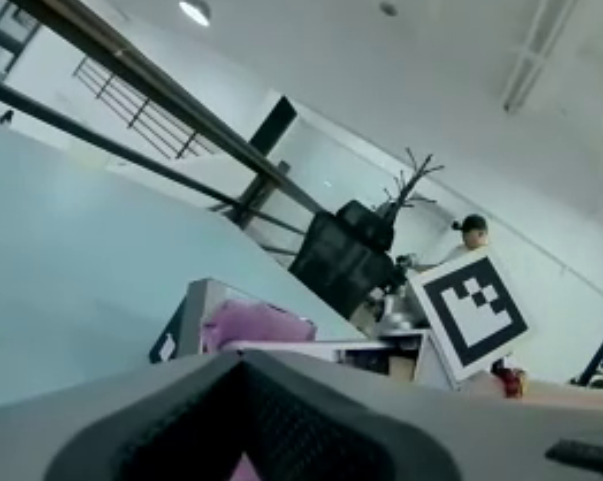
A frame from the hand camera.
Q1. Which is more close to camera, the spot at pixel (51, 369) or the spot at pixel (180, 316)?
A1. the spot at pixel (51, 369)

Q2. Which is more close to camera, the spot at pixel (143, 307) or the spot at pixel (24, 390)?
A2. the spot at pixel (24, 390)

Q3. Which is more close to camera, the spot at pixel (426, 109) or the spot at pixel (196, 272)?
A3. the spot at pixel (196, 272)

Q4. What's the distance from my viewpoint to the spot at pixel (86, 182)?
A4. 544 mm

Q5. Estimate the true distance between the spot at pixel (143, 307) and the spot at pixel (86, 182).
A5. 314 mm

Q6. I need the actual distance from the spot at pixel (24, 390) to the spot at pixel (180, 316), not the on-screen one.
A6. 138 mm

